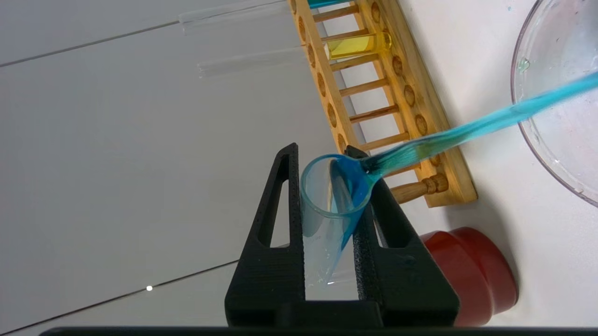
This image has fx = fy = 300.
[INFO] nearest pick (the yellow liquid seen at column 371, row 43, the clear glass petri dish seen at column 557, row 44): The clear glass petri dish
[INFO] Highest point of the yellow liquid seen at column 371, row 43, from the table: 0.069 metres
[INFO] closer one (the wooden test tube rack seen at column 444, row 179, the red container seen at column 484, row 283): The red container
